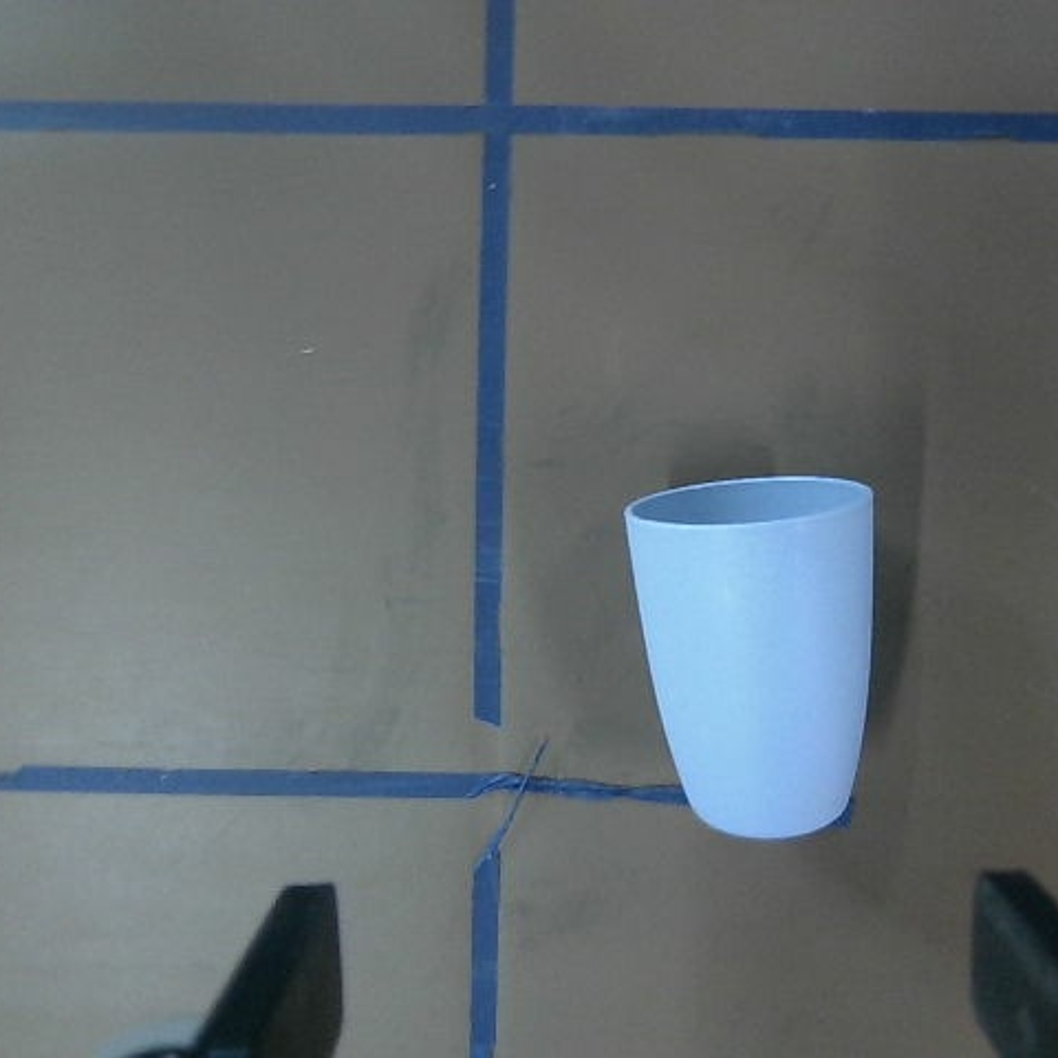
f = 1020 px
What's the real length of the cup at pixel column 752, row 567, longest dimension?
About 12.1 cm
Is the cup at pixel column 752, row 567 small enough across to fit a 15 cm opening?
Yes
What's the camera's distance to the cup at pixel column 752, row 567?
About 29.7 cm
